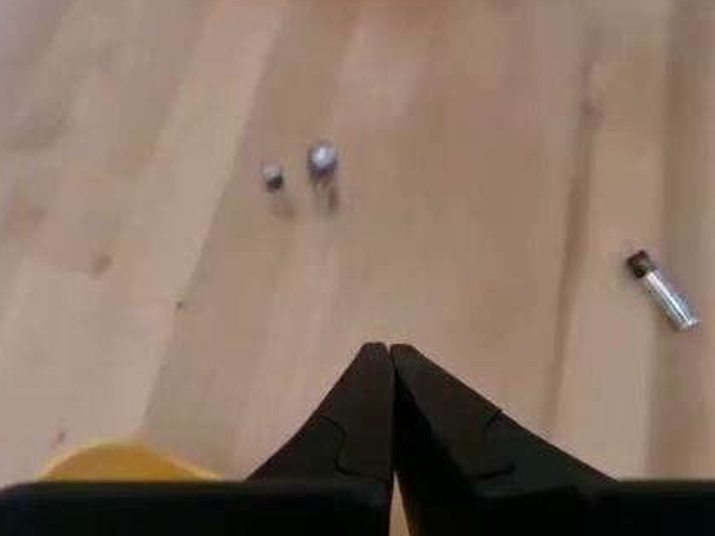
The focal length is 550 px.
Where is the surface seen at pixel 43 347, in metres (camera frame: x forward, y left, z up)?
(0.278, 0.163, -0.042)

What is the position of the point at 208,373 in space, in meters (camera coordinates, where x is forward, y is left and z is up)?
(0.274, 0.075, -0.053)

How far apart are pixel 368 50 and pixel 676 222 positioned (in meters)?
0.20

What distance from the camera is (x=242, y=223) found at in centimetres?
30.3

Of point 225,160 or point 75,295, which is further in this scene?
point 225,160

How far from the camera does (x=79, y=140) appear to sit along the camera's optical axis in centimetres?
32.2

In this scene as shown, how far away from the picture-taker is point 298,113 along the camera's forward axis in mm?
329

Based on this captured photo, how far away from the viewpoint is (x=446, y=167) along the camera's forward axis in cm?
31.5

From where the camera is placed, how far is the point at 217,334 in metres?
0.28

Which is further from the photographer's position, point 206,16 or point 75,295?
point 206,16

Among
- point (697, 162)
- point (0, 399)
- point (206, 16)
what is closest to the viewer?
point (0, 399)

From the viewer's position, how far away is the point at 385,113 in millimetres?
328

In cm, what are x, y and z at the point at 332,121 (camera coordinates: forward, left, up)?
(32.6, 1.5, 8.6)

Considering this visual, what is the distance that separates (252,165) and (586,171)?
18.8 centimetres

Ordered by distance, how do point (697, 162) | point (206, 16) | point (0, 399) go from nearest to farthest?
point (0, 399), point (697, 162), point (206, 16)

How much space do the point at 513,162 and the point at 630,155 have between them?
0.07m

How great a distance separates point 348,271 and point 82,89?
0.20 m

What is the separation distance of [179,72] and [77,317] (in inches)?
6.37

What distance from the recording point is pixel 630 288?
29.0 centimetres

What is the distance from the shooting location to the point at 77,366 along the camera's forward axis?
0.28m

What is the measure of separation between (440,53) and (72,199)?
9.26 inches

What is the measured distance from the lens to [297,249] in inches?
11.72
